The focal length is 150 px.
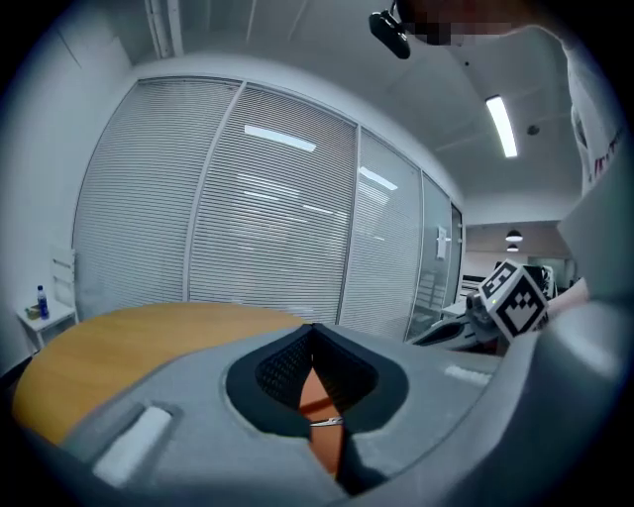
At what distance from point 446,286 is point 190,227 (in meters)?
3.312

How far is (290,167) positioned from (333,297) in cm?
100.9

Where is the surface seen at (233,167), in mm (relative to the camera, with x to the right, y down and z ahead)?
(-527, -532, 804)

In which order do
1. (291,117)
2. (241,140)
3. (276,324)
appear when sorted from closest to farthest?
(276,324), (241,140), (291,117)

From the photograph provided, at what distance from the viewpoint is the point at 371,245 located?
1.264 m

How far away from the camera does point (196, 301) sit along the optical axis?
2.431ft

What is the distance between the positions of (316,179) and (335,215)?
30.1 centimetres

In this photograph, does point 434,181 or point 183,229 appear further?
point 434,181

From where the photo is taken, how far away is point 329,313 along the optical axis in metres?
1.121

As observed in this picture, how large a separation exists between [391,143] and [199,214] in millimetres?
1941

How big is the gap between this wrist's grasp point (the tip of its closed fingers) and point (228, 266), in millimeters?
895

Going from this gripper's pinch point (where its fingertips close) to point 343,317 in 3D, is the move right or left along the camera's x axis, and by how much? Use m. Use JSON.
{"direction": "right", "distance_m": 0.211}

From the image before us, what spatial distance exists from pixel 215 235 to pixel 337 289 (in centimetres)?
92.7

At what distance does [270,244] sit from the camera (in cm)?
92.7

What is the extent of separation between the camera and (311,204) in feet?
3.382

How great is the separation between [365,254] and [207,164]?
52.15 inches

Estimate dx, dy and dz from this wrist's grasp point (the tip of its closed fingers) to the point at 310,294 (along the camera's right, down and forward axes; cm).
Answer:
(-5.1, 25.7, 94.0)

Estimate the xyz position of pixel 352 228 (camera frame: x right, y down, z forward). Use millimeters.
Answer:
(283, -186, 1162)

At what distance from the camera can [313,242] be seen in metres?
1.047

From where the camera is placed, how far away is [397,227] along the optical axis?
1413 mm

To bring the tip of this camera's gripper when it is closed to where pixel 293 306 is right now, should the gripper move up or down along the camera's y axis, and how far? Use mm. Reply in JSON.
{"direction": "down", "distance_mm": 330}

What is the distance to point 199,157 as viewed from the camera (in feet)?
2.324

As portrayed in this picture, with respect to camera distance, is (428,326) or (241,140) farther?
(428,326)

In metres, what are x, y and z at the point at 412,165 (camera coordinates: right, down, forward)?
(1.227, -1.100, 1.568)

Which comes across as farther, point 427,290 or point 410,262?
point 427,290

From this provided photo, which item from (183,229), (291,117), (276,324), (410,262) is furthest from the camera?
(410,262)

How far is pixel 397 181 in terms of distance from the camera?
1.423 m
